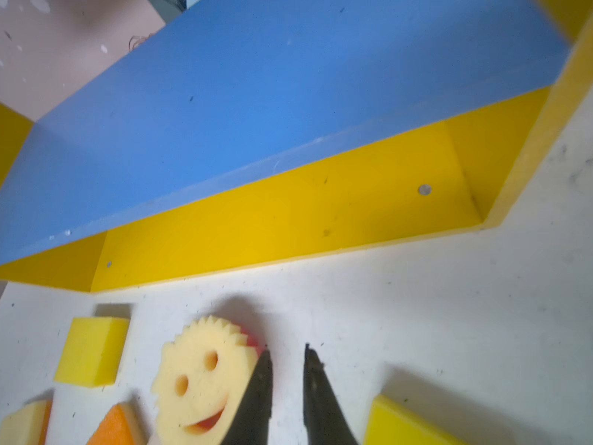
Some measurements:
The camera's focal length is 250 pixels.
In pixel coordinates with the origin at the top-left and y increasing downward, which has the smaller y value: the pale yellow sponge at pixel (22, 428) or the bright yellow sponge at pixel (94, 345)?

The bright yellow sponge.

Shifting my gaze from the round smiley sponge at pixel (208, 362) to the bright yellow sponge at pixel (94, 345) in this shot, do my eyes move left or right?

Left.

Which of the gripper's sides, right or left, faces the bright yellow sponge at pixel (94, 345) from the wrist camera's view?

Left.

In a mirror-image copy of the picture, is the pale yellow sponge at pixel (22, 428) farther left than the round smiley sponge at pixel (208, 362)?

No.

